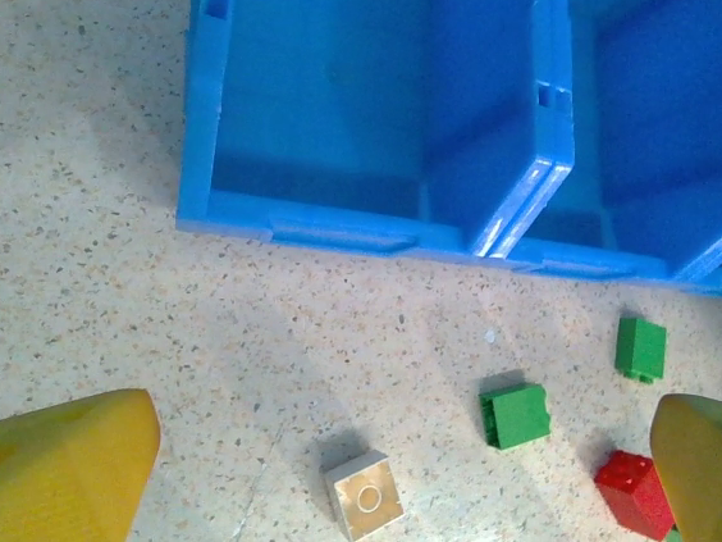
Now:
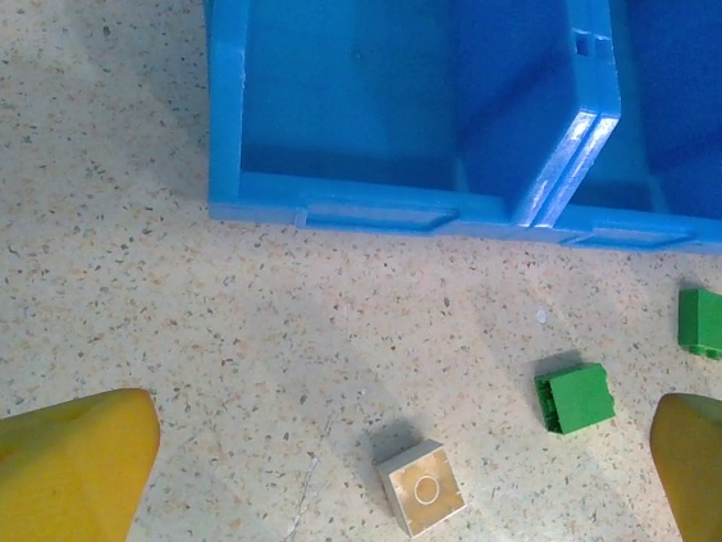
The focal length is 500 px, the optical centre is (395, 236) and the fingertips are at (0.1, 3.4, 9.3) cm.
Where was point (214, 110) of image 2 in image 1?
[188, 135]
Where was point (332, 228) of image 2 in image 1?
[296, 245]
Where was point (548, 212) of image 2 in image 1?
[502, 244]
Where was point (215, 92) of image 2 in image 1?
[191, 121]
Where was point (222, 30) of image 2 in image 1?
[201, 62]
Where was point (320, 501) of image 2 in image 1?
[267, 505]
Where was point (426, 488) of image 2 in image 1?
[369, 497]
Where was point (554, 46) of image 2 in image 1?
[519, 94]
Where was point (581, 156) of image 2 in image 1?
[535, 199]
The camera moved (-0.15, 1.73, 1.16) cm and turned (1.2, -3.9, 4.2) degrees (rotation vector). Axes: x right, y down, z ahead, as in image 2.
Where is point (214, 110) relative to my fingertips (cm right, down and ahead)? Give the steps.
In image 1: (188, 135)
Lens distortion: small
With the camera's turn undone = (188, 135) rotated by (-1.2, 3.9, -4.2) degrees = (221, 162)
Disparity in y = 162 - 110 = 52 px
Pixels from centre = 162 - 236 = -74 px
Depth = (focal length * move down - pixels from centre * move ahead) / disparity = (500 * 1.73 - (-74) * 1.16) / 52 = (865 - (-85.84)) / 52 = 950.84 / 52 = 18.3 cm
Right of the camera = (x - centre x) * depth / focal length = (214 - 395) * 18.3 / 500 = -6.6 cm
Down from the camera = (y - centre y) * depth / focal length = (110 - 236) * 18.3 / 500 = -4.6 cm
Offset = (right, down, depth) - fingertips = (-6.6, -4.6, 18.3) - (0.1, 3.4, 9.3) = (-6.7, -8.0, 9.0) cm
Would closing now pinch that exact spot? no
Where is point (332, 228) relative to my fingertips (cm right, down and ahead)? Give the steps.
In image 1: (296, 245)
Lens distortion: small
With the camera's turn undone = (296, 245) rotated by (-1.2, 3.9, -4.2) degrees = (332, 261)
Disparity in y = 261 - 228 = 33 px
Pixels from centre = 261 - 236 = 25 px
Depth = (focal length * move down - pixels from centre * move ahead) / disparity = (500 * 1.73 - 25 * 1.16) / 33 = (865 - 29) / 33 = 836 / 33 = 25.3 cm
Right of the camera = (x - centre x) * depth / focal length = (332 - 395) * 25.3 / 500 = -3.2 cm
Down from the camera = (y - centre y) * depth / focal length = (228 - 236) * 25.3 / 500 = -0.4 cm
Offset = (right, down, depth) - fingertips = (-3.2, -0.4, 25.3) - (0.1, 3.4, 9.3) = (-3.3, -3.8, 16.0) cm
Would closing now pinch that exact spot? no
